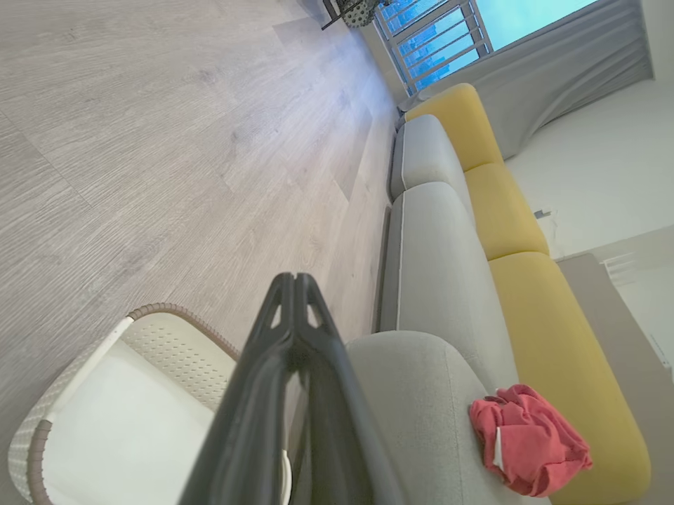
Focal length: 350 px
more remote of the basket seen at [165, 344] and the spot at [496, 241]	the spot at [496, 241]
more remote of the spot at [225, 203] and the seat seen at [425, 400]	the spot at [225, 203]
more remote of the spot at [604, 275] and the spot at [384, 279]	the spot at [604, 275]
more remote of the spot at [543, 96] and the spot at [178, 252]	the spot at [543, 96]
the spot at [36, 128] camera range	18 inches
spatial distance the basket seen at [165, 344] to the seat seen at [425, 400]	17 inches
